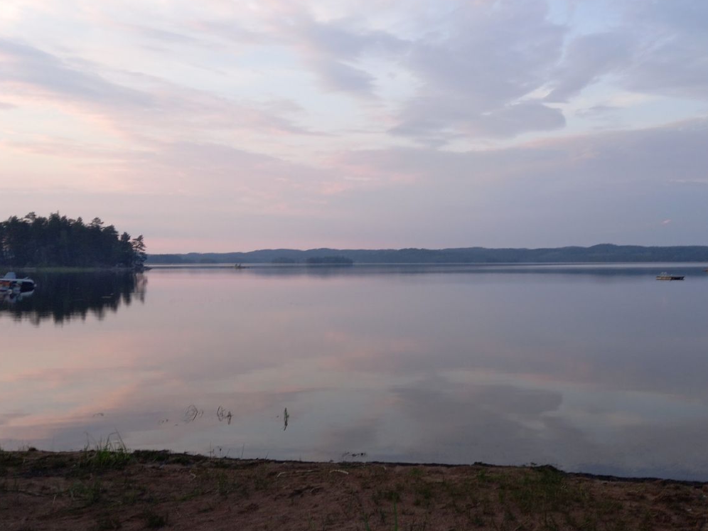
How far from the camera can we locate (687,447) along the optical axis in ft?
32.5

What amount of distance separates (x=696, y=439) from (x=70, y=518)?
9.41 meters

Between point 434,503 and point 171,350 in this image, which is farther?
point 171,350

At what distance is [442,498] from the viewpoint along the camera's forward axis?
22.7 feet

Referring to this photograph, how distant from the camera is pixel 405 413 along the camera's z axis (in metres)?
12.5

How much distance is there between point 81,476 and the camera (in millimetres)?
8283

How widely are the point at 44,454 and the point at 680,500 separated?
8495mm

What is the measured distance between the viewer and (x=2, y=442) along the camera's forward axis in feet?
36.3

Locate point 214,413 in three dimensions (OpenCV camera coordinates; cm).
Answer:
(-274, 294, 1273)

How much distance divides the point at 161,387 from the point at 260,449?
597cm

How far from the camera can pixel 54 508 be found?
694cm

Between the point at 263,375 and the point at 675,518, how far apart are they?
12.0 metres

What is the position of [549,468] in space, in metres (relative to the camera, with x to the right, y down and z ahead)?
(2.62, 2.73, 8.37)

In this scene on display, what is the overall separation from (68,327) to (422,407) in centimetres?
2186

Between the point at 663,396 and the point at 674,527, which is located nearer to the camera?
the point at 674,527

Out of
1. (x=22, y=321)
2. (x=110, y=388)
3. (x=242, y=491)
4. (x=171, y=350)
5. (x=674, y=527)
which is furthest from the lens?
(x=22, y=321)

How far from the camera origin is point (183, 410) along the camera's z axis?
1306 centimetres

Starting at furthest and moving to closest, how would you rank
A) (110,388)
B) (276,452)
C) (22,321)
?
(22,321) → (110,388) → (276,452)

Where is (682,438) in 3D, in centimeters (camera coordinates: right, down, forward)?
(553, 291, 1041)

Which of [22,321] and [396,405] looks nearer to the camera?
[396,405]

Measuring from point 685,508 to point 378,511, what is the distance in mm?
3267

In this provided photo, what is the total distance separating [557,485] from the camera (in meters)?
7.35

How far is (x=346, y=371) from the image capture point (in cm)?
1735
